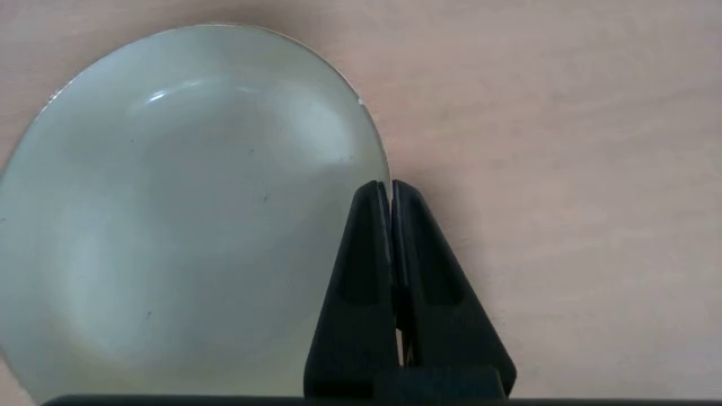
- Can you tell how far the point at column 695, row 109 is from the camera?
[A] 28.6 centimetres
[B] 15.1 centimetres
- [B] 15.1 centimetres
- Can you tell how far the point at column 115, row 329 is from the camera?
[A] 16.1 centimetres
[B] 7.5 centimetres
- [A] 16.1 centimetres
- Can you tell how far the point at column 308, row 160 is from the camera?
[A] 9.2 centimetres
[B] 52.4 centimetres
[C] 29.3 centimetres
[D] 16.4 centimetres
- [D] 16.4 centimetres
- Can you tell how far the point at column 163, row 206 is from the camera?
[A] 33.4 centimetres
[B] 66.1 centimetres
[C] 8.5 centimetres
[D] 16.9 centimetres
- [D] 16.9 centimetres
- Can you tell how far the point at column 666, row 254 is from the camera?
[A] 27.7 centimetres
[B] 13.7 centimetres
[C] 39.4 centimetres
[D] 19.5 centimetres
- [B] 13.7 centimetres
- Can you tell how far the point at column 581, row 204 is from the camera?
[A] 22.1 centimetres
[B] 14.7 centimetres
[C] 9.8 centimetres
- [B] 14.7 centimetres
